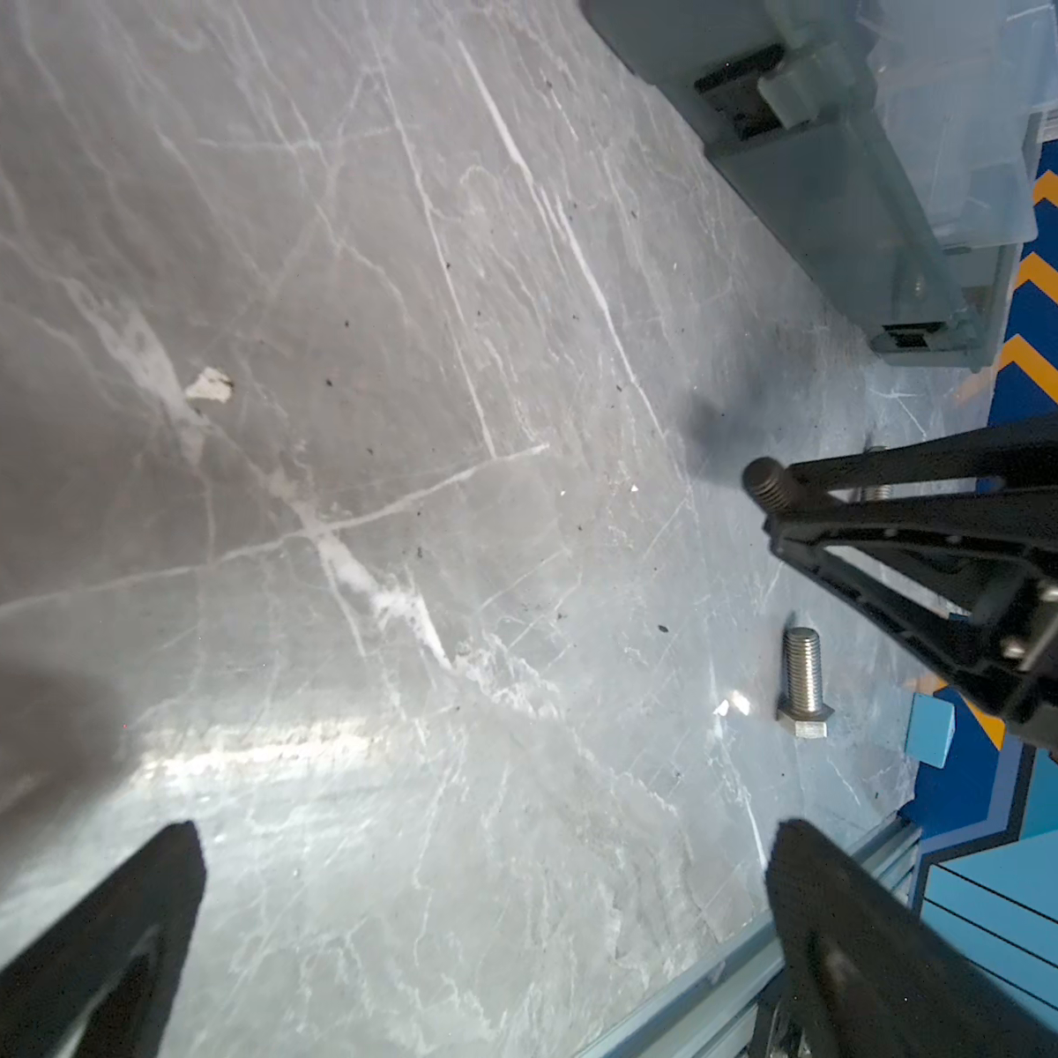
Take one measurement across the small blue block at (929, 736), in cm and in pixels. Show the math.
True span: about 5.4 cm
Endpoints: (926, 762), (936, 698)
Span in the image = sqrt((936 - 926)^2 + (762 - 698)^2) = 65 px
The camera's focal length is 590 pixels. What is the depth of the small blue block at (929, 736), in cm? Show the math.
Distance from the camera = focal length * true span / span in the image = 590 * 5.4 / 65 = 49.0 cm
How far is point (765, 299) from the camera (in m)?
0.242
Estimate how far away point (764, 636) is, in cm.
28.9
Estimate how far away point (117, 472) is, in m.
0.100
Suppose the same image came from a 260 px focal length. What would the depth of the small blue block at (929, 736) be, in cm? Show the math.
Distance from the camera = focal length * true span / span in the image = 260 * 5.4 / 65 = 21.6 cm
